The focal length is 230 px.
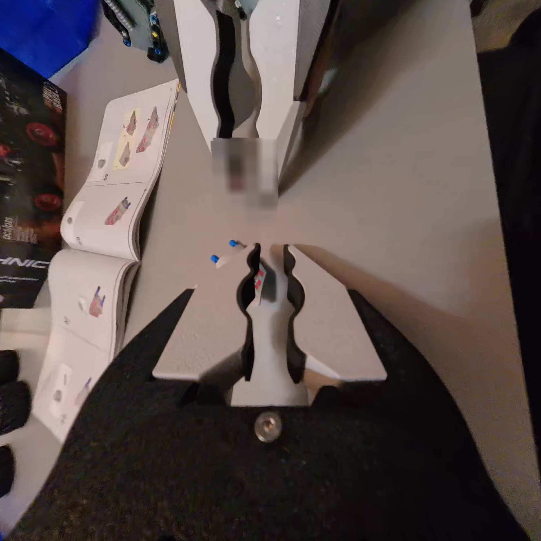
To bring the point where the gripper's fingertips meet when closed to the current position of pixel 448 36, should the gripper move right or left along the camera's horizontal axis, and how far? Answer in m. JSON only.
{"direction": "right", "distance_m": 0.104}

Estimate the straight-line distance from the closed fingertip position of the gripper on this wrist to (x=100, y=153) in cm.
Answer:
28.1

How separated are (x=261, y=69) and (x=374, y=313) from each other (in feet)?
0.420

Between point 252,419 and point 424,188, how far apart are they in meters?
0.143

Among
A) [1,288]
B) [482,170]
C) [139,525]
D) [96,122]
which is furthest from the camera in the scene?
[96,122]

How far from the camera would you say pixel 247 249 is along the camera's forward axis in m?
0.125

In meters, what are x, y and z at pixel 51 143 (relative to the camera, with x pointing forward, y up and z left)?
(0.311, 0.174, 0.299)

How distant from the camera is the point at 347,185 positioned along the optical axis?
5.80 inches

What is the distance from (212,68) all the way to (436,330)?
183 millimetres

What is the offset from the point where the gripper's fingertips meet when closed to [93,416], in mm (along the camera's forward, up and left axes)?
(-98, -50, 43)

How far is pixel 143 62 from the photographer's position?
0.269 meters

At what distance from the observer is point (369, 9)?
15.6cm

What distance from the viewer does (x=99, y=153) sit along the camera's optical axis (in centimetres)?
28.2

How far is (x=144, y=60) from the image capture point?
0.269m

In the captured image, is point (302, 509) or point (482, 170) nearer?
point (302, 509)

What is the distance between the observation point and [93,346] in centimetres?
22.9

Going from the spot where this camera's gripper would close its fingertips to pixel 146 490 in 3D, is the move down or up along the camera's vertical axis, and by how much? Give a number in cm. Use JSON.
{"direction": "down", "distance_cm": 5.4}

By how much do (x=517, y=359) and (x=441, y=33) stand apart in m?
0.184

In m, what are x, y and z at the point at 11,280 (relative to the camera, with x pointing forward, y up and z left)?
(0.269, -0.012, 0.308)

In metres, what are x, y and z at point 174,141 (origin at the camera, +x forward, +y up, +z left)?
(0.227, 0.129, 0.096)

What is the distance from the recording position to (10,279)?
10.55 inches

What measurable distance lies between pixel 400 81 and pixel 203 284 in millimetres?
171

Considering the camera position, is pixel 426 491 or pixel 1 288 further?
pixel 1 288

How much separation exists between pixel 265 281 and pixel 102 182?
242 mm

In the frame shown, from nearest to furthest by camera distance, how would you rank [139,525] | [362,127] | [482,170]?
[139,525]
[482,170]
[362,127]

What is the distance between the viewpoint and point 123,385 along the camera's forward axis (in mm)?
61

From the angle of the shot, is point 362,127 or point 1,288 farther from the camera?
point 1,288
